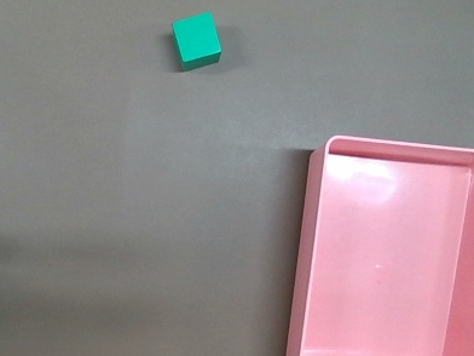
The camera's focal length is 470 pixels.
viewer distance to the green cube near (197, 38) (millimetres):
556
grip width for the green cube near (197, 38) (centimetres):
5
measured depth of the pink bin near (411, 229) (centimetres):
64
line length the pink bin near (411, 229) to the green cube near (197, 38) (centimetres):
38
